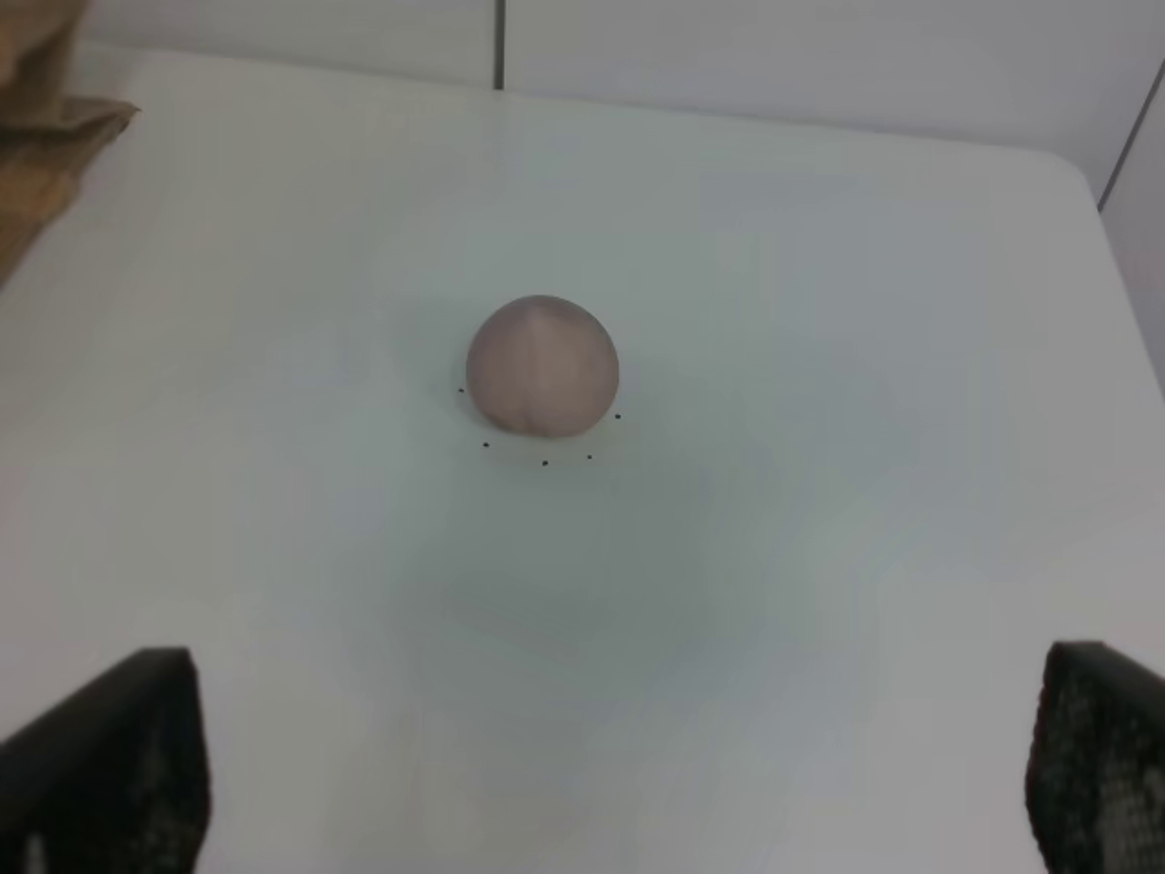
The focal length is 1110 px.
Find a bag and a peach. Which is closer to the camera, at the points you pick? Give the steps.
Bag: at (46, 121), depth ≈ 58.9 cm
Peach: at (541, 368), depth ≈ 46.2 cm
Compare the depths: 46.2 < 58.9
Answer: peach
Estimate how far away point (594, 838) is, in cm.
38.7
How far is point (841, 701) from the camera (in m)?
0.429
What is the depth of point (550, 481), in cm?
49.3
